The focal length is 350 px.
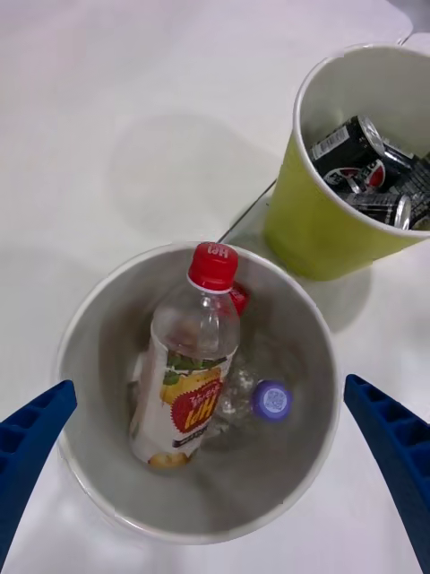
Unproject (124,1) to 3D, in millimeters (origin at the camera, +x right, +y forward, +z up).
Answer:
(-161, 632, 521)

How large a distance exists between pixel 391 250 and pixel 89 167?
0.44m

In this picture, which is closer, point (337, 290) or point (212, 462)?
point (212, 462)

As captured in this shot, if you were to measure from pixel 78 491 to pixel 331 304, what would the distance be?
1.371 feet

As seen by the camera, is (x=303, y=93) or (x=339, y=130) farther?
(x=339, y=130)

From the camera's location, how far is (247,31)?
64.1 centimetres

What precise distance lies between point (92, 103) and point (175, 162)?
0.17m

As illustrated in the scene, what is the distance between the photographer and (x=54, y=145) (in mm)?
537

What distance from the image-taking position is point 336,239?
14.39 inches

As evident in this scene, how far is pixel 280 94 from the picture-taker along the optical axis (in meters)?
0.61

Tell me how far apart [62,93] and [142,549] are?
0.66 metres

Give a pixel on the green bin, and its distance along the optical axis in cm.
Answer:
(310, 225), 37.8 cm

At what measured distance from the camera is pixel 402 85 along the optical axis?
37.3cm

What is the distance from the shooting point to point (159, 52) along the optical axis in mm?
608

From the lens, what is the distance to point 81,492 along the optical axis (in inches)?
16.87

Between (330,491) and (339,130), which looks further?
(330,491)

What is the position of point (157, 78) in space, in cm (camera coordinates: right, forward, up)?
(-9.6, 59.2, 35.6)

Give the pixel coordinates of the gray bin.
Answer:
(98, 323)

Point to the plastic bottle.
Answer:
(191,360)

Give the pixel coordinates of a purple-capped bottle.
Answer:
[271,400]

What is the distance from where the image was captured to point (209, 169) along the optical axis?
0.56 meters
